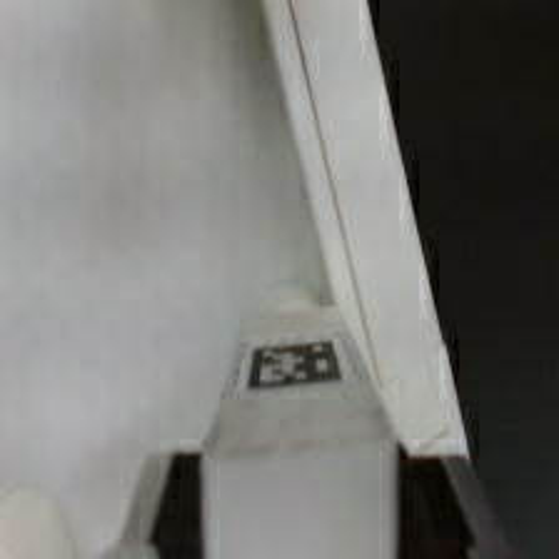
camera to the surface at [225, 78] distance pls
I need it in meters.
0.142 meters
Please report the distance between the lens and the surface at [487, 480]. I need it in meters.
0.154 meters
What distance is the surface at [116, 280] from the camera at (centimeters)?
14.9 centimeters
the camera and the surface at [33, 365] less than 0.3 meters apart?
Yep
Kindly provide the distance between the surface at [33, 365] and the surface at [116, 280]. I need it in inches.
1.5 inches
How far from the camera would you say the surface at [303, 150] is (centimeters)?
11.8 centimeters
